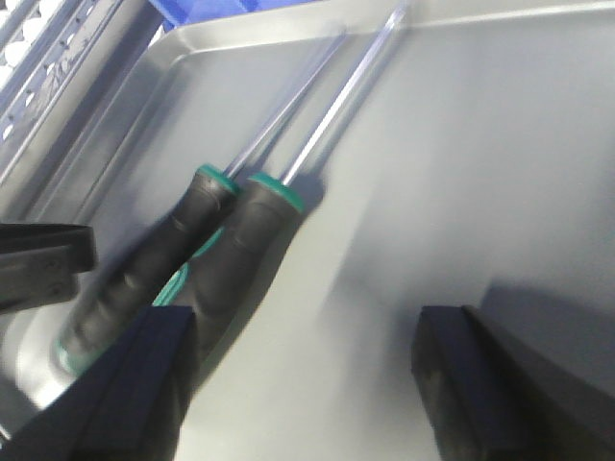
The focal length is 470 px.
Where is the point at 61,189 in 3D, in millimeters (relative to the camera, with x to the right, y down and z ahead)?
(-150, -15, 292)

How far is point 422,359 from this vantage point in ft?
0.358

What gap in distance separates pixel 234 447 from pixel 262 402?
1.9cm

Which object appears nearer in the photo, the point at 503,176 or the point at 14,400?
the point at 503,176

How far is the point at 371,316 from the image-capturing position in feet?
0.581

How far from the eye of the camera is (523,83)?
0.188 m

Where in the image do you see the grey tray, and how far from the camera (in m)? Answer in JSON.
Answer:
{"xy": [500, 154], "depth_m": 0.180}

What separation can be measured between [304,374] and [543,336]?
8.4 cm

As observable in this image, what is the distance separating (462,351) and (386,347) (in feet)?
0.249

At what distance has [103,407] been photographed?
0.075m

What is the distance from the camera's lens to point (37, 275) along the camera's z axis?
19.8cm

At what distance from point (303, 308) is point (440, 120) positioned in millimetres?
97

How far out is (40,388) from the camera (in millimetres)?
247

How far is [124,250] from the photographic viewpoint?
274mm

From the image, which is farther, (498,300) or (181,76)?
(181,76)

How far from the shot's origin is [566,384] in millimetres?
78

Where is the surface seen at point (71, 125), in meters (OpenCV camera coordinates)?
(-0.182, -0.069, 0.370)

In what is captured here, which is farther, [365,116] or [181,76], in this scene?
[181,76]
